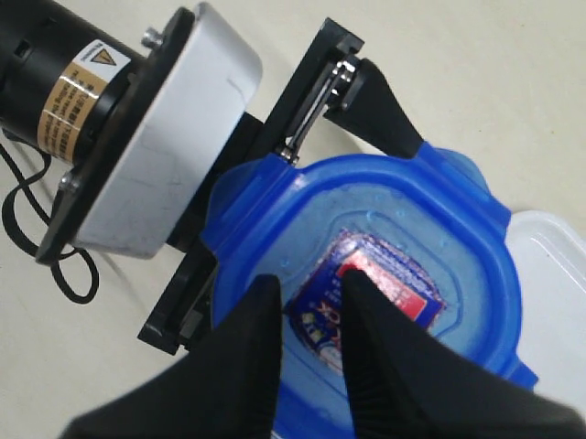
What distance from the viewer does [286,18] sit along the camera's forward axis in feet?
1.021

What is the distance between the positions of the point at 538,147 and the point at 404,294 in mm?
244

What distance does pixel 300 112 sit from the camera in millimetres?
139

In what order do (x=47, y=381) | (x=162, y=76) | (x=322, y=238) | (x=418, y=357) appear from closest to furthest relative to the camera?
1. (x=418, y=357)
2. (x=162, y=76)
3. (x=322, y=238)
4. (x=47, y=381)

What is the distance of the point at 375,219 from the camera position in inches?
5.09

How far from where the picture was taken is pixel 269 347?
3.66 inches

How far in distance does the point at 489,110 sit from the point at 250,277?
10.11 inches

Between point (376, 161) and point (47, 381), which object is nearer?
point (376, 161)

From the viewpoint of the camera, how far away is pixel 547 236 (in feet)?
1.018

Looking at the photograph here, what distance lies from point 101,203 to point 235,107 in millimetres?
39

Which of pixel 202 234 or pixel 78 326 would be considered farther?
pixel 78 326

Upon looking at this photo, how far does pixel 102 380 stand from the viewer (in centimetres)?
29.0

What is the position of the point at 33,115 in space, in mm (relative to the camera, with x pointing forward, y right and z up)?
(121, -69, 23)

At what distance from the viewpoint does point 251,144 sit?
5.68 inches

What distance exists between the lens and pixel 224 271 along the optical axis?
125 mm

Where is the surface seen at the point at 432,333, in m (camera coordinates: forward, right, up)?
(0.128, 0.040, -0.037)

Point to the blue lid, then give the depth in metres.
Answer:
(413, 237), 0.130 metres

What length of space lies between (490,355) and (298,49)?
240mm
